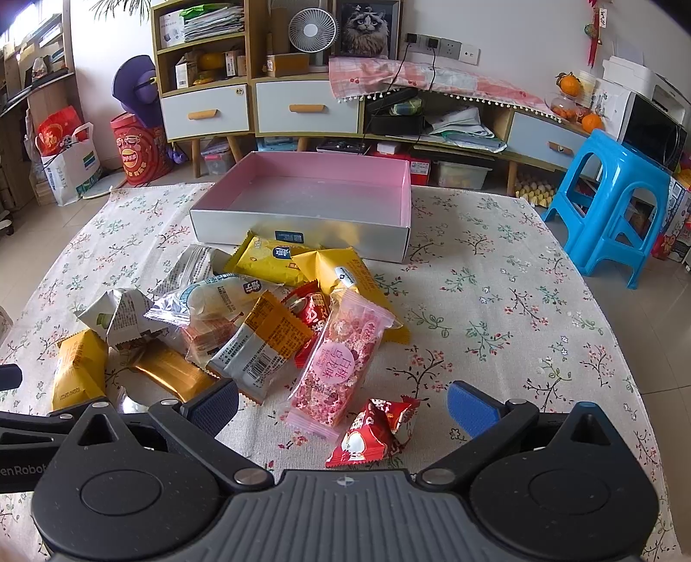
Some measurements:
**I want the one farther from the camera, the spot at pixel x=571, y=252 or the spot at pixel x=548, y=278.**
The spot at pixel x=571, y=252 lies farther out.

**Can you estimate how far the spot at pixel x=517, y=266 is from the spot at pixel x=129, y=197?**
roughly 24.8 inches

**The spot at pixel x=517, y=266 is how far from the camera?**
13.9 inches or so.

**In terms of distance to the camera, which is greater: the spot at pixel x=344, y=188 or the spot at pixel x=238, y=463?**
The spot at pixel x=344, y=188 is more distant.

